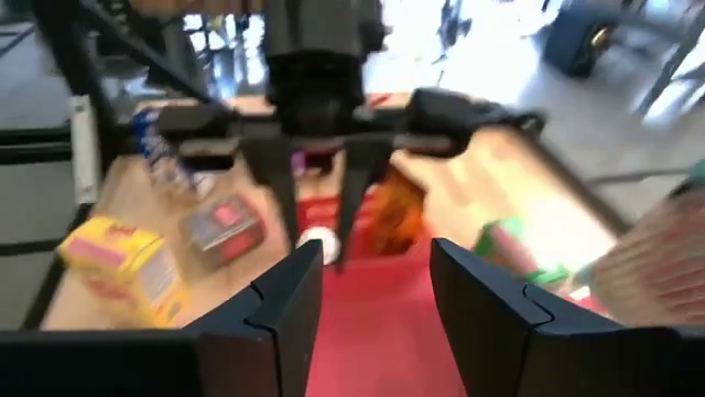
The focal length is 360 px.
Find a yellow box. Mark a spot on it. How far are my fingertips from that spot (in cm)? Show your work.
Where the fingertips would meet: at (386, 257), depth: about 10.9 cm
Yellow box: at (116, 254), depth: about 28.3 cm
Ahead = object depth - fingertip depth = 28.3 - 10.9 = 17.4 cm
Right of the fingertips: about -19.7 cm
Down from the fingertips: about 2.8 cm
Total distance = sqrt(ahead^2 + right^2 + down^2) = sqrt(17.4^2 + (-19.7)^2 + 2.8^2) = 26.4 cm
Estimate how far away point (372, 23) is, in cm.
17.2
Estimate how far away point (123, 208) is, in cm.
49.3
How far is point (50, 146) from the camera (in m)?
0.568
